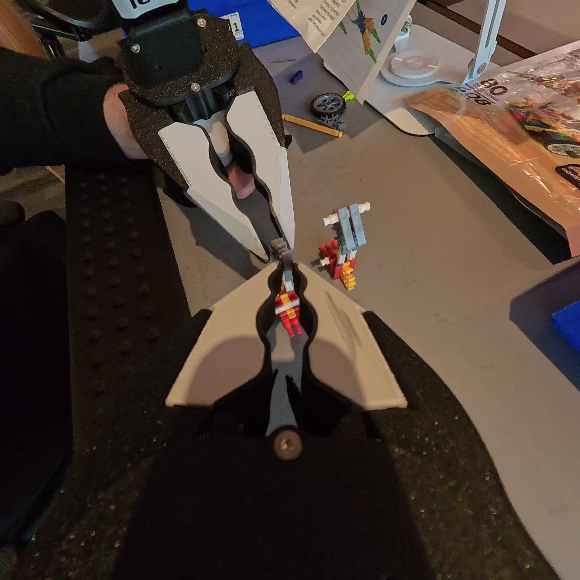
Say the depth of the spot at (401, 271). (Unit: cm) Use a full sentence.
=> The image puts the spot at (401, 271) at a depth of 21.6cm.
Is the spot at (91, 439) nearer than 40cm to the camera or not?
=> Yes
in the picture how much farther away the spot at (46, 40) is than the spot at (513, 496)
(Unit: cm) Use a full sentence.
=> Subtracting the depth of the spot at (513, 496) from that of the spot at (46, 40) gives 26.7cm.
